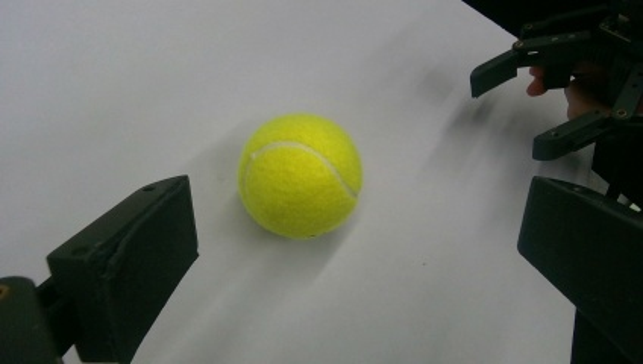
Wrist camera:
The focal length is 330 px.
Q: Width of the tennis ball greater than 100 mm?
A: no
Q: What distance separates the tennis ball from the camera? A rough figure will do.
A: 147 mm
